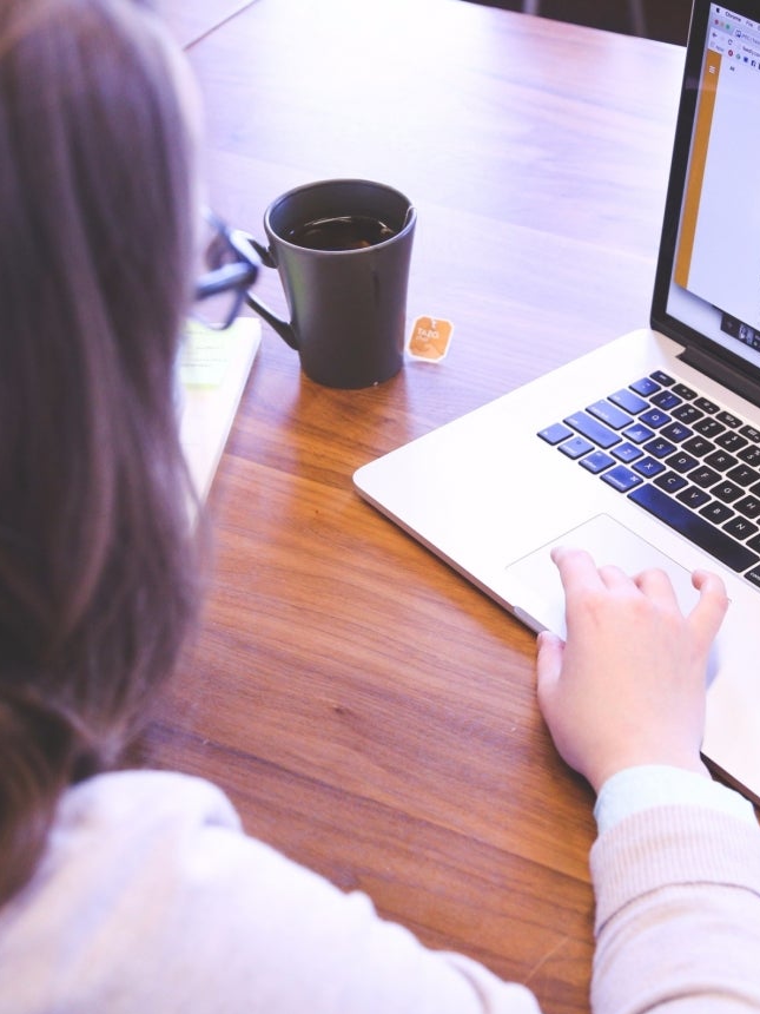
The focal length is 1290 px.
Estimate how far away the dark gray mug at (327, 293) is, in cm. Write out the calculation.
Edges: (334, 178), (334, 388)
True span ≈ 16.1 cm
Span in the image = 388 - 178 = 210 px
Distance from the camera = focal length * true span / span in the image = 1290 * 16.1 / 210 = 98.9 cm
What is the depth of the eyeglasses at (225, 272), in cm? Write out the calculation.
Edges: (236, 230), (217, 330)
True span ≈ 5.7 cm
Span in the image = sqrt((236 - 217)^2 + (330 - 230)^2) = 102 px
Distance from the camera = focal length * true span / span in the image = 1290 * 5.7 / 102 = 72.1 cm
